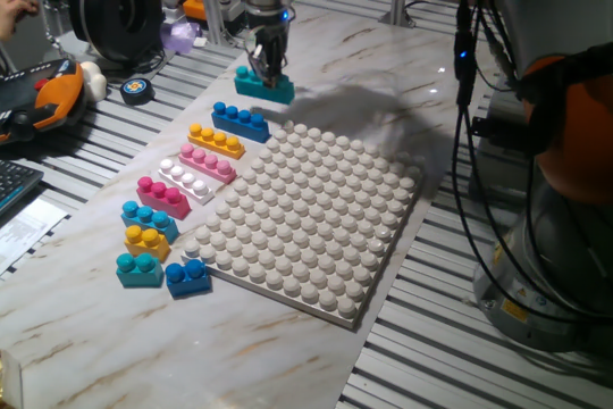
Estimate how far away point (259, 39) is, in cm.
96.5
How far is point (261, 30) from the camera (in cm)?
94.8
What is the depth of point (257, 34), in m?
0.960
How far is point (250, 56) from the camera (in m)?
0.968
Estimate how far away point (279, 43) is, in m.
1.016
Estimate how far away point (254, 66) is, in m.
0.992
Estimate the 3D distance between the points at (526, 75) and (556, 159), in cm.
9.0
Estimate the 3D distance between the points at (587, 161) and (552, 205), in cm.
7.2
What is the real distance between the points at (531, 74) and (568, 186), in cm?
11.7
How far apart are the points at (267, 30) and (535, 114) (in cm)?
57.1
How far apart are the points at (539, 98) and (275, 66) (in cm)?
66.4
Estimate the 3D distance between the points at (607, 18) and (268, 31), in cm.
61.1
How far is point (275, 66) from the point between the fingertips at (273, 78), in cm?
2.6
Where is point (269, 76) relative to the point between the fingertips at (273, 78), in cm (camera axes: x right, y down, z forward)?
-0.4, 0.4, -3.7
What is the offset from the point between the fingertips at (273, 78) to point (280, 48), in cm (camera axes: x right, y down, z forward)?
2.0, -4.8, -5.3
